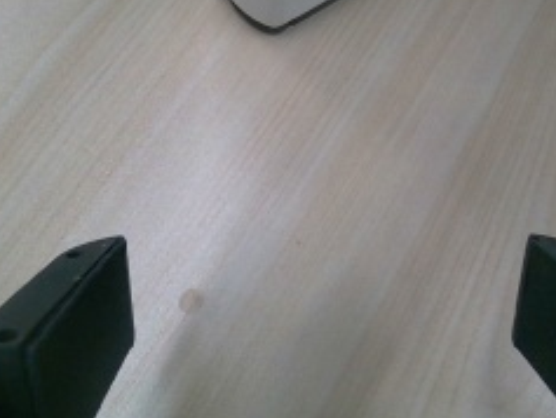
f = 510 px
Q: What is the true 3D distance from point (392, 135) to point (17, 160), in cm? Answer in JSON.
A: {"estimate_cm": 10.8}
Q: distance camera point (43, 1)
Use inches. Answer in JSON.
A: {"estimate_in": 6.4}
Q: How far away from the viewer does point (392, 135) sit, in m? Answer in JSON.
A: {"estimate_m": 0.151}
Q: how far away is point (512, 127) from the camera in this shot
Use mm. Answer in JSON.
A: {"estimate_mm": 155}
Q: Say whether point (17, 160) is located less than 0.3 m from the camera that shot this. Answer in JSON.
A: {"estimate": true}
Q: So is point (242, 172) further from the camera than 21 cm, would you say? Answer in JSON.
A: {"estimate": false}
